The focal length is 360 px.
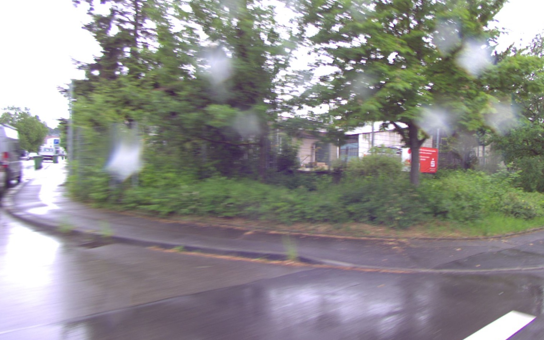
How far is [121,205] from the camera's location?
31.5ft

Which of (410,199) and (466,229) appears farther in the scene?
(410,199)

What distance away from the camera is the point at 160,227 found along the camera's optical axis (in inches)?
302

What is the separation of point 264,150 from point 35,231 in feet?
21.9

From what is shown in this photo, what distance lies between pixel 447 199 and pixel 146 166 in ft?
27.0

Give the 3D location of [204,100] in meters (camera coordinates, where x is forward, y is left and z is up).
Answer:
(8.95, 1.65, 1.66)

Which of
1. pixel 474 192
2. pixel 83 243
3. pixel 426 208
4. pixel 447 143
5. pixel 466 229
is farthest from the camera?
pixel 447 143

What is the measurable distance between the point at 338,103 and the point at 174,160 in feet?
16.4

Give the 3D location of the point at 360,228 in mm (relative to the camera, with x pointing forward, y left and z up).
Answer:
(8015, -2019, -1285)

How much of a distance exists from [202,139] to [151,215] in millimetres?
2722

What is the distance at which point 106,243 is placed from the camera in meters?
6.68

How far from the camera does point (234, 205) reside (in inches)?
332

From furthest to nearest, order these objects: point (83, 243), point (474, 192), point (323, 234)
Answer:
point (474, 192), point (323, 234), point (83, 243)

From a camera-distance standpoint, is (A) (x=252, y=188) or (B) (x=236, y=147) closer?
(A) (x=252, y=188)

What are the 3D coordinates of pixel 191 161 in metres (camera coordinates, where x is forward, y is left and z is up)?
(10.71, 2.38, 0.24)

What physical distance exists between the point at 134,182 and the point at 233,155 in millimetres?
3078

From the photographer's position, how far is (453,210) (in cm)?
974

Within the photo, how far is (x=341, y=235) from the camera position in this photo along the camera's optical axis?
7783 millimetres

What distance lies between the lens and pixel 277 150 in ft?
40.9

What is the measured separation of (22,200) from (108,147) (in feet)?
10.8

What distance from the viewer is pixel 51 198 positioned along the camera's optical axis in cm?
1141

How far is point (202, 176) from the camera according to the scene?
34.5 feet
